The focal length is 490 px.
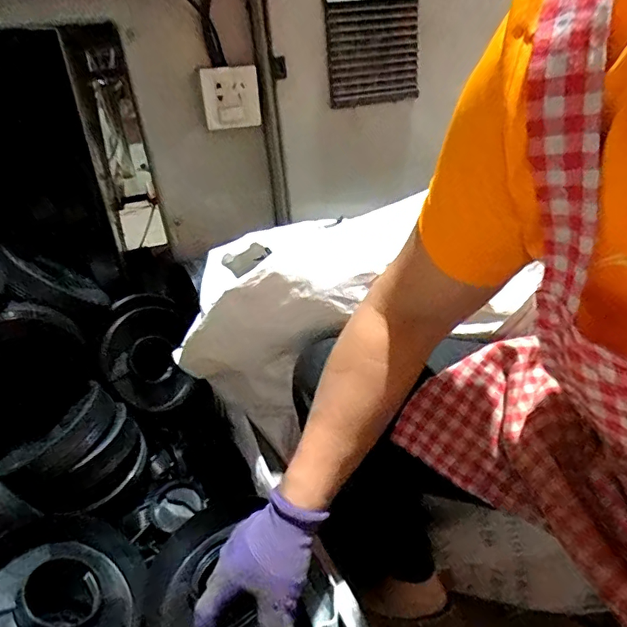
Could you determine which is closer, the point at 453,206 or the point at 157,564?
the point at 453,206

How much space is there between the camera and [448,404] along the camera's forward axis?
17.00 inches

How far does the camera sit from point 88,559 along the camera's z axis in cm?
49.5

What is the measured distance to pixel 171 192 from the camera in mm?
989

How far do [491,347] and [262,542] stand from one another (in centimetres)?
26.2

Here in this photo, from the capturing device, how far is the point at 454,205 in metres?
0.287

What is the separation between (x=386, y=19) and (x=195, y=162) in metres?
0.462

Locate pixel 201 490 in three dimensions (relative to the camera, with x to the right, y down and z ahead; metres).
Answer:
(-0.154, 0.244, 0.671)

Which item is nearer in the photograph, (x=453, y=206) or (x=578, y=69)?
(x=578, y=69)

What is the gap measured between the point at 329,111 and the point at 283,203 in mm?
166

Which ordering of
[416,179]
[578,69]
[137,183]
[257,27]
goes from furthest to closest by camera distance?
[137,183]
[416,179]
[257,27]
[578,69]

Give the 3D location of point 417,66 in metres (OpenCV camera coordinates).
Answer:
(0.164, -0.388, 0.760)

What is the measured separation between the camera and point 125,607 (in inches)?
19.12

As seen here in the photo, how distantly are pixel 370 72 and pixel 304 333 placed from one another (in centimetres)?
45.6

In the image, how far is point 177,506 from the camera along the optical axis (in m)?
0.657

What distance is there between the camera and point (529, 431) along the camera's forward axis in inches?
15.41

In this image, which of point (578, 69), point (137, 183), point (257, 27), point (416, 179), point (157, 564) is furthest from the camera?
point (137, 183)

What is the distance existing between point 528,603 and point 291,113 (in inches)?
30.06

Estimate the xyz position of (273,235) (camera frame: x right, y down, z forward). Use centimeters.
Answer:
(-6.3, -12.3, 76.3)

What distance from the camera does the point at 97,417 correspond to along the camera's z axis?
59.5cm

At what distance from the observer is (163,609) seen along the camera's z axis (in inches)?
19.07

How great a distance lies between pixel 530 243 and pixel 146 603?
49.2 centimetres
